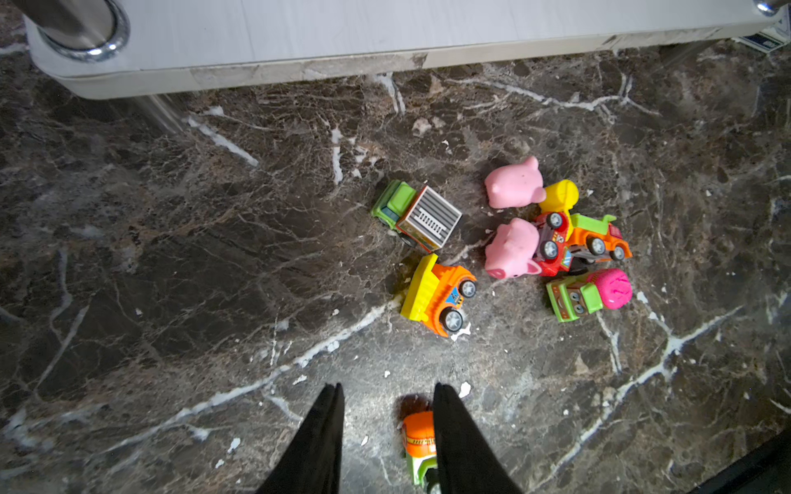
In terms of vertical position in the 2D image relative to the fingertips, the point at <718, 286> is further up.
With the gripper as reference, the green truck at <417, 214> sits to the right.
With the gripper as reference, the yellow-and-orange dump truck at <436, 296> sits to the right.
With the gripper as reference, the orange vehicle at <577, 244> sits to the right.
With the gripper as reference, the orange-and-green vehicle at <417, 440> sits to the right.
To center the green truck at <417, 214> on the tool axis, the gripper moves 0.7 in to the right and 1.0 in up.
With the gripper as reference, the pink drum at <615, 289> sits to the right.
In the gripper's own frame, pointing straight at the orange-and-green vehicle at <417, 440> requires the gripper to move down.
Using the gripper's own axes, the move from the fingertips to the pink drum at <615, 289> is 6.5 in to the right, 1.3 in down and 4.0 in forward.
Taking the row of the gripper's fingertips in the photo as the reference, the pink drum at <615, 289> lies above it.
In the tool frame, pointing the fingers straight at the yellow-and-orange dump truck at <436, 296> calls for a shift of 1.2 in to the right and 0.9 in down.
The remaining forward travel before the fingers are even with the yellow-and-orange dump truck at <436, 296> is 3.3 in.
